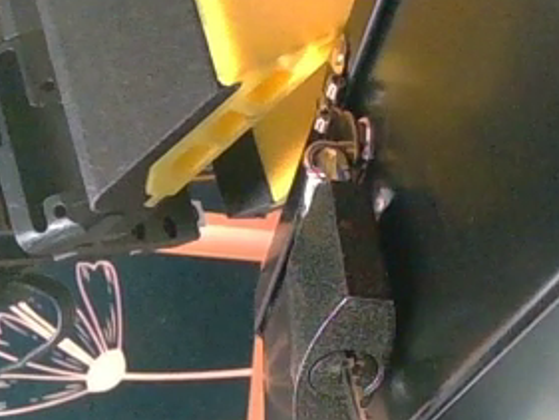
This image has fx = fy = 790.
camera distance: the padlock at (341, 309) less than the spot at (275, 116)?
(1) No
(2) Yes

2

